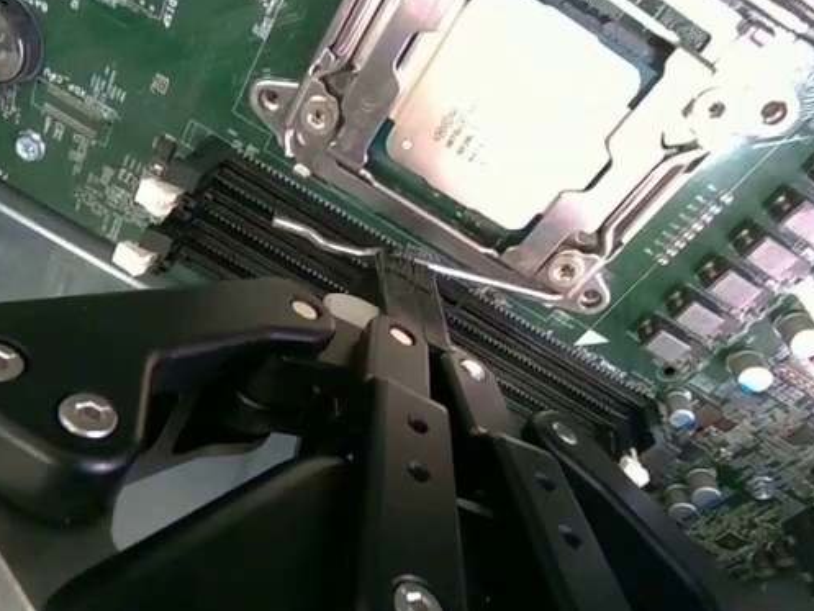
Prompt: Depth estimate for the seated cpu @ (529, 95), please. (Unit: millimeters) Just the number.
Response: 135

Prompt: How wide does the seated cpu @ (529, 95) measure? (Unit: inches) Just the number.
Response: 1.7

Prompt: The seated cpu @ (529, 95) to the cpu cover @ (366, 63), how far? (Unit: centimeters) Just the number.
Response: 3.5

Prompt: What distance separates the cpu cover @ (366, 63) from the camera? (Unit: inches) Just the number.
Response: 5.4

